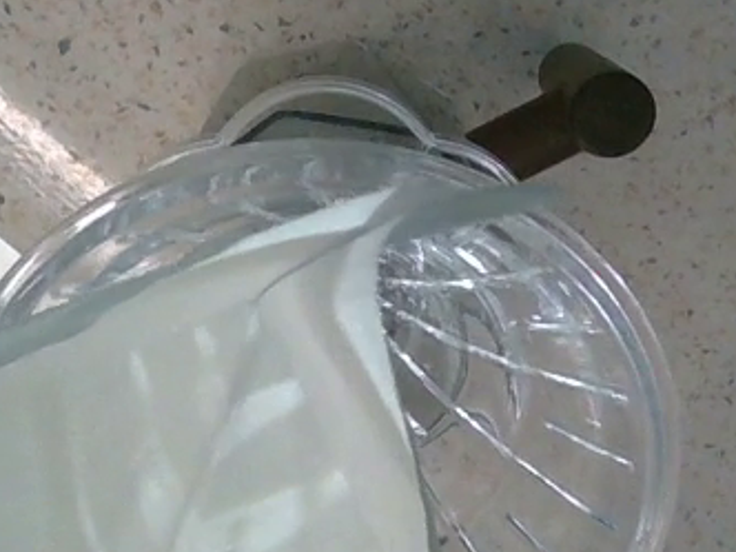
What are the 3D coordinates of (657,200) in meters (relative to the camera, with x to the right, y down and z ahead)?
(0.099, -0.026, 0.291)

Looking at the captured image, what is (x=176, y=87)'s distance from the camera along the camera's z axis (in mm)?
274

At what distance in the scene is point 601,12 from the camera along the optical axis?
269 millimetres

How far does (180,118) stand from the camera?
0.910ft

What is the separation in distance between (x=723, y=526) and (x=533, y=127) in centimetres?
22.1

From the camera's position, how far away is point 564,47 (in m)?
0.25

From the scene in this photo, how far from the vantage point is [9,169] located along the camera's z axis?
0.28m

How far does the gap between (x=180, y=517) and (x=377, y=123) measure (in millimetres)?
95

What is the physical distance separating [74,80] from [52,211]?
43 mm

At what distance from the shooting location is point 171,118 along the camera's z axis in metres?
0.28

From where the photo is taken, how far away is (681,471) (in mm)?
329

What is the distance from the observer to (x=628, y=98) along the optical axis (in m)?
0.18

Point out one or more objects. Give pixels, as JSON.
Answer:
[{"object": "glass dripper", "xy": [546, 382]}]

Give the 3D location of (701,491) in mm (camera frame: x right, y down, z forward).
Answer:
(132, 85, 333)

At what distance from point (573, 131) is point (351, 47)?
102 mm
